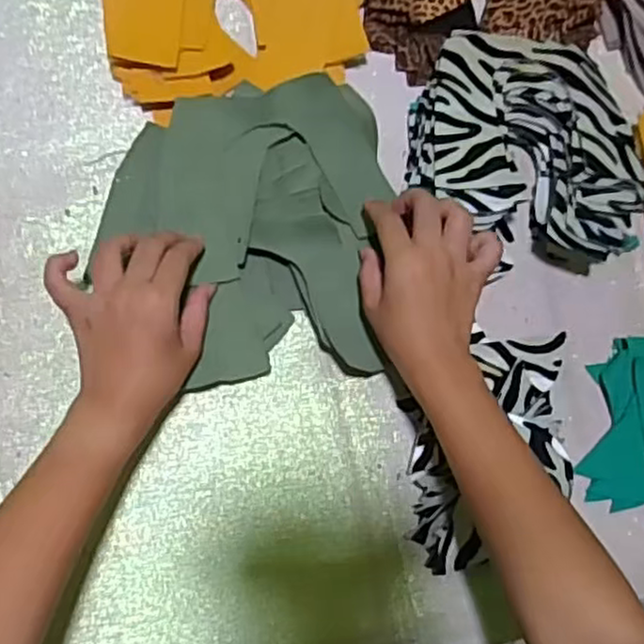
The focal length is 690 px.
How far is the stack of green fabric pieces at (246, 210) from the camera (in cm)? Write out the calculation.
Edge pixels: (244, 85), (244, 380)
Actual size ≈ 20.8 cm
Size in pixels = 380 - 85 = 295 px
Depth = focal length × actual size / size in pixels = 690 × 20.8 / 295 = 48.7 cm
